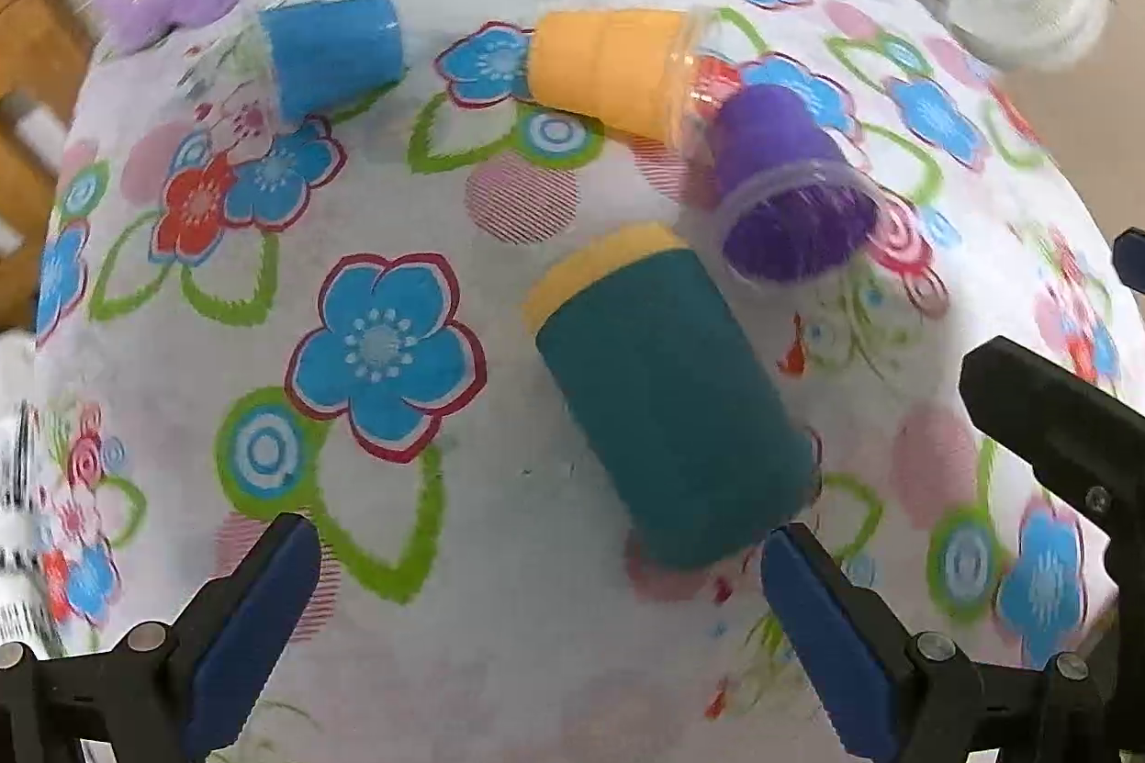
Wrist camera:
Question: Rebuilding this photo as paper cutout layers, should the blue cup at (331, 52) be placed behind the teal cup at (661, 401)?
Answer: yes

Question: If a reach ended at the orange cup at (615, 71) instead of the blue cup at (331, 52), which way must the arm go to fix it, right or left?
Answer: left

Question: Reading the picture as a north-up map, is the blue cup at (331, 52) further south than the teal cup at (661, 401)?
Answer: no

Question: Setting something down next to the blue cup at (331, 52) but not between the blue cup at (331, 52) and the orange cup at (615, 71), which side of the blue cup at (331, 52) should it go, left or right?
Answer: left

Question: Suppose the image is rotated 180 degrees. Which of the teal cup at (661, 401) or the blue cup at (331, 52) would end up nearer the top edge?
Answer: the teal cup

